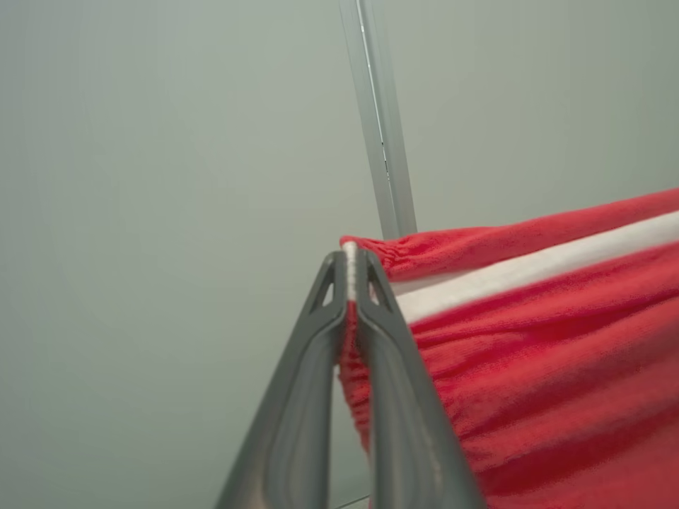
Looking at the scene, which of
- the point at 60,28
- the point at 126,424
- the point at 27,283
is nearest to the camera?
the point at 60,28

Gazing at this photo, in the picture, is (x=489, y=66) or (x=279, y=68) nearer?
(x=279, y=68)

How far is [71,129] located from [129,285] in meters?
0.211

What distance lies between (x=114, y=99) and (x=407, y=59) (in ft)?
1.323

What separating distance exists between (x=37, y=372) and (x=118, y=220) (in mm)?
240

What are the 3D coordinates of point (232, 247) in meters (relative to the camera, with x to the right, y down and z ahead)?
(-0.150, -0.010, 0.488)

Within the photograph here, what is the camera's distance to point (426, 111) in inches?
20.37

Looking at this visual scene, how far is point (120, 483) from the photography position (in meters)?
0.521

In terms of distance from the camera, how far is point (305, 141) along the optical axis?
1.589 feet

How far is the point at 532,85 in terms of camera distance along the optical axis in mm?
535

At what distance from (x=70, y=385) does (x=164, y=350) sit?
0.136m

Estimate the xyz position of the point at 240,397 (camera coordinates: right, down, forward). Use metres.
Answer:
(-0.152, 0.220, 0.539)

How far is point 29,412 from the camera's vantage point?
18.52 inches

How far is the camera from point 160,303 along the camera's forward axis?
0.482 meters

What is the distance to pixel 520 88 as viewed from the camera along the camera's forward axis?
534 mm

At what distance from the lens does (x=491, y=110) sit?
53.5 centimetres

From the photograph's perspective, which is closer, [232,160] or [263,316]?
[232,160]

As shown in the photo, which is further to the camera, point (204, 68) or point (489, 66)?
point (489, 66)

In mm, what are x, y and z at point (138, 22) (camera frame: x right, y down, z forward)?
(-252, -292, 414)

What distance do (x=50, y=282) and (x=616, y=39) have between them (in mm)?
925

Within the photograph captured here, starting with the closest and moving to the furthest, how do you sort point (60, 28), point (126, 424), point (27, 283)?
1. point (60, 28)
2. point (27, 283)
3. point (126, 424)

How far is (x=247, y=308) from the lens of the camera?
511mm

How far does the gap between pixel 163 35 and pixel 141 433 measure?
559mm
